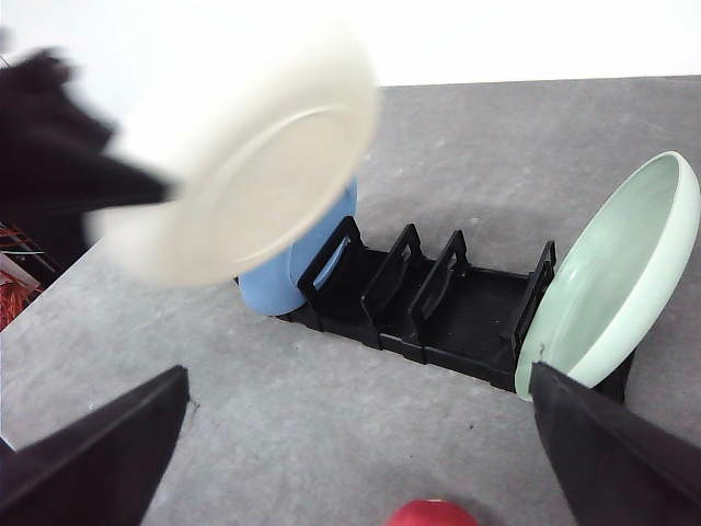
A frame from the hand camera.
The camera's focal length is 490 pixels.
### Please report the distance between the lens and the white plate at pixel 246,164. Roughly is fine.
0.25m or so.

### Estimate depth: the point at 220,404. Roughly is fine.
About 0.53m from the camera.

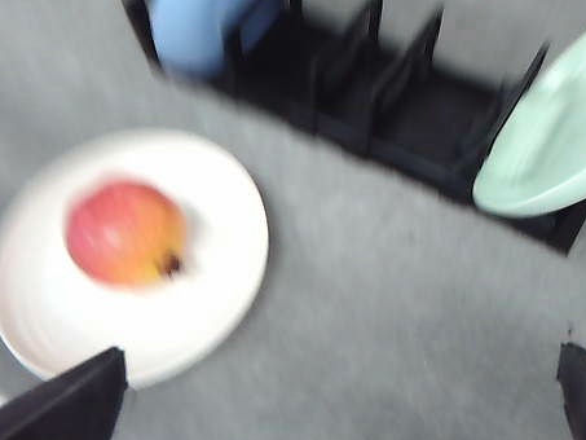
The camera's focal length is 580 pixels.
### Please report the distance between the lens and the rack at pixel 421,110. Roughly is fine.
0.49m or so.

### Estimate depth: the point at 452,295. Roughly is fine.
About 0.41m from the camera.

